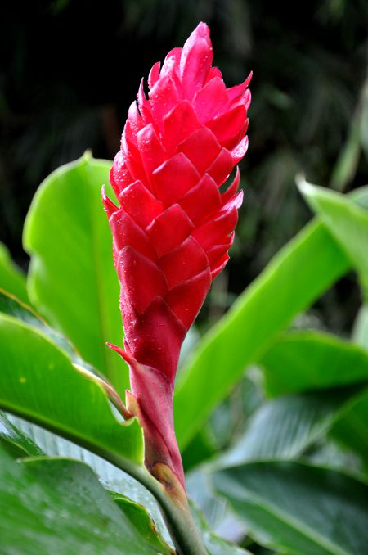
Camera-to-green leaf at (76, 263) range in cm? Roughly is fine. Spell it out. Fifty-one centimetres
